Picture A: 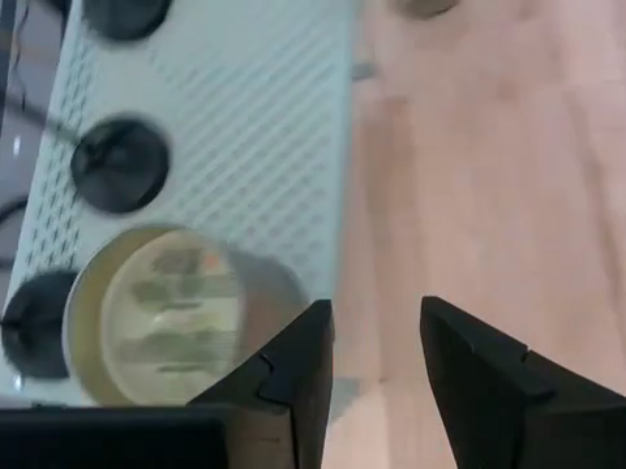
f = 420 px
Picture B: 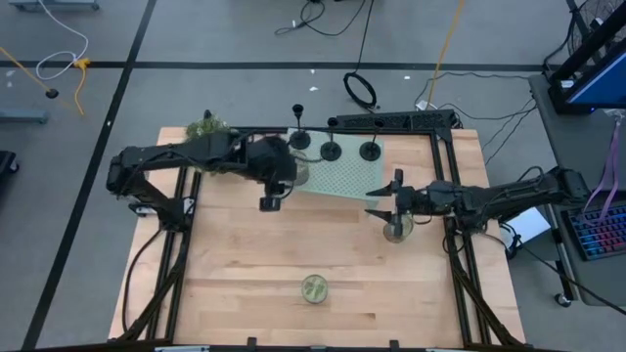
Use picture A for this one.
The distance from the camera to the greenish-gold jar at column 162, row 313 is 6.4 in.
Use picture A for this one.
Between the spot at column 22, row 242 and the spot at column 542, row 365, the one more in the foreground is the spot at column 542, row 365.
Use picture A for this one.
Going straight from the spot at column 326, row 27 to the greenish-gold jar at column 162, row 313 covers 8.0 in.
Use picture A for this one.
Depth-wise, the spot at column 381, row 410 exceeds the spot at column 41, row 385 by 3.1 in.
